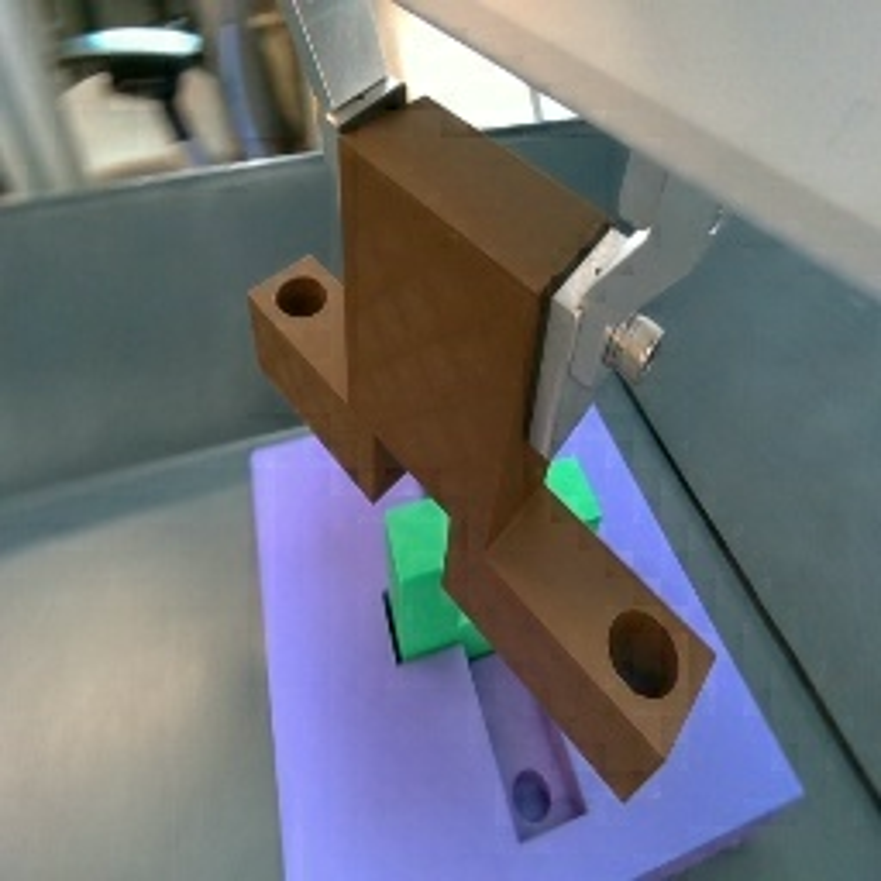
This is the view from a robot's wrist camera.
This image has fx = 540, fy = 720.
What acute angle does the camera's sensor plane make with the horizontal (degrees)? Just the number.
43
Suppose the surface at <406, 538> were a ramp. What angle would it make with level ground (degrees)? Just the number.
1
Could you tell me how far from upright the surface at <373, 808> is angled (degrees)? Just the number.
88
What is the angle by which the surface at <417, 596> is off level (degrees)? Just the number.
88
